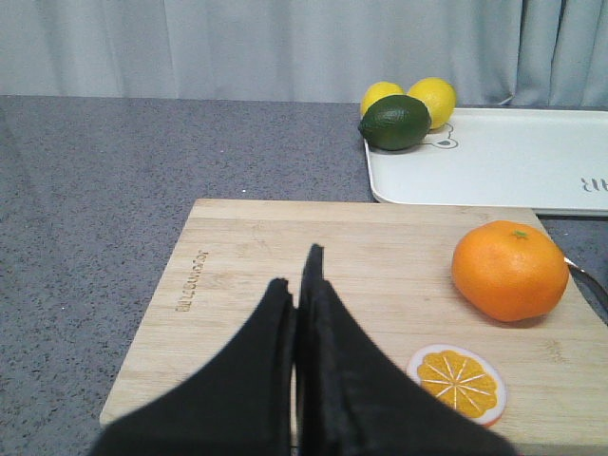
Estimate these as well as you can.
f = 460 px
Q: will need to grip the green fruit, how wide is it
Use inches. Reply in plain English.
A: Roughly 3.2 inches.
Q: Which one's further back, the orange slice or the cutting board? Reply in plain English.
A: That would be the cutting board.
